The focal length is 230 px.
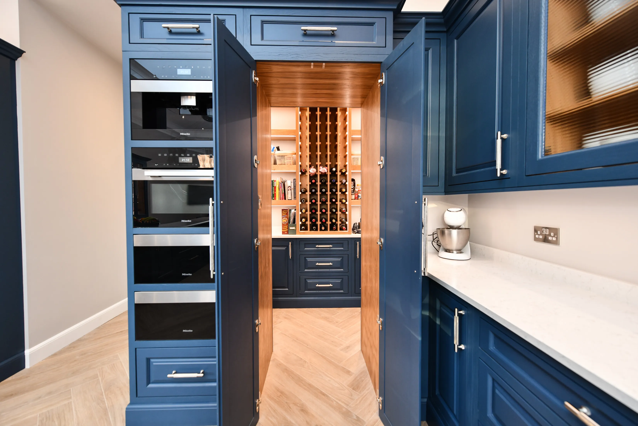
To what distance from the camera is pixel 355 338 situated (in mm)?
2320

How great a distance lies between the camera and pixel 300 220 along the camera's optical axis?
3166 mm

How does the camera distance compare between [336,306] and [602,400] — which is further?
[336,306]

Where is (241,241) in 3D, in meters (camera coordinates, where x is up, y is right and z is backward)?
(-0.16, -0.44, -1.29)

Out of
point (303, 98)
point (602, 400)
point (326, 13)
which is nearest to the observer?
point (602, 400)

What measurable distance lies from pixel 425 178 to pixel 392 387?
4.37ft

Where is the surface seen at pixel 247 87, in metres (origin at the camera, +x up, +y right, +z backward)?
(0.73, -0.41, -1.31)

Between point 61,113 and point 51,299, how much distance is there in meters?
1.71

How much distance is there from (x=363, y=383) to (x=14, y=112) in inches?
138

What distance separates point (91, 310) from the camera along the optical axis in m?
2.40

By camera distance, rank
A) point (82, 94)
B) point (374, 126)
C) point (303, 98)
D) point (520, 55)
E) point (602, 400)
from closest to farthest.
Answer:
point (602, 400), point (520, 55), point (374, 126), point (303, 98), point (82, 94)

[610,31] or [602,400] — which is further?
[610,31]

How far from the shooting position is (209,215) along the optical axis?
51.7 inches

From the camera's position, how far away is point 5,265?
1.75 m

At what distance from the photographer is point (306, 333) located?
243cm

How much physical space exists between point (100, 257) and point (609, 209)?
4061 millimetres

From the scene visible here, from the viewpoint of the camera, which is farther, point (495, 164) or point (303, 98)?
point (303, 98)

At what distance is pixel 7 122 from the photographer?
5.78ft

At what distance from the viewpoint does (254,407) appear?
1401 millimetres

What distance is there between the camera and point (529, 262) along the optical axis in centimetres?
129

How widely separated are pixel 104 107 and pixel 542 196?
4.07 m

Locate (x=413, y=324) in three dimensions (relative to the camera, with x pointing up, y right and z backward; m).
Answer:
(-0.56, 0.47, -1.14)

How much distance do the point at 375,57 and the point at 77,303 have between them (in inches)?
135
